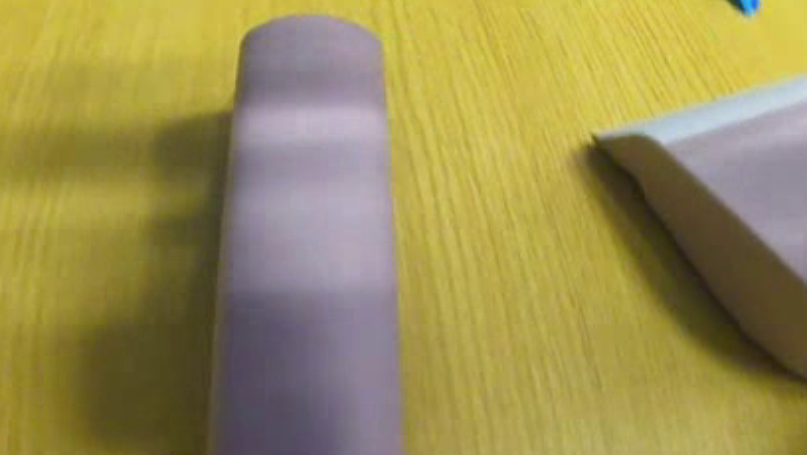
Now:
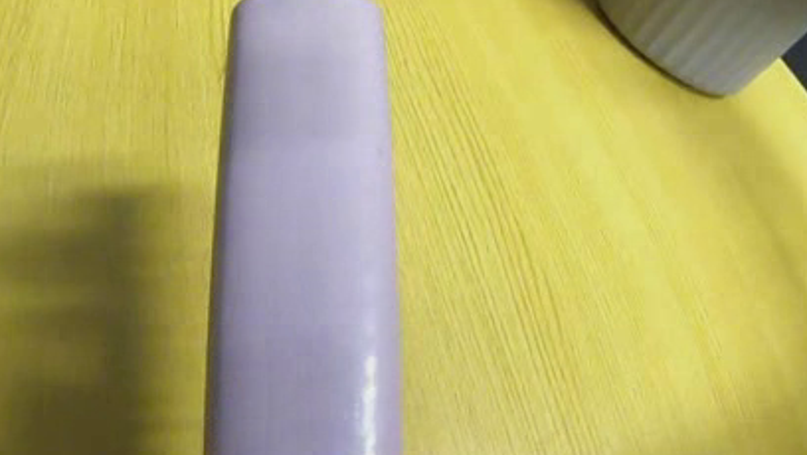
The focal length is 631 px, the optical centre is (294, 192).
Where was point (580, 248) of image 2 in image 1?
hidden
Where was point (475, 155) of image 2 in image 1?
hidden
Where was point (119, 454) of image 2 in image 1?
out of view
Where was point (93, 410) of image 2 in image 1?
out of view
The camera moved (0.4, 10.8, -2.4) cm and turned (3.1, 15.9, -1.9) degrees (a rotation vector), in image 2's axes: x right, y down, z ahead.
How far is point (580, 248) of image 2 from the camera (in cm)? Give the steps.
Same point in image 1: hidden, so can't triangulate
Depth ≈ 32.8 cm
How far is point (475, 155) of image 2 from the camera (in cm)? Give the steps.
Same point in image 1: hidden, so can't triangulate
Depth ≈ 35.3 cm
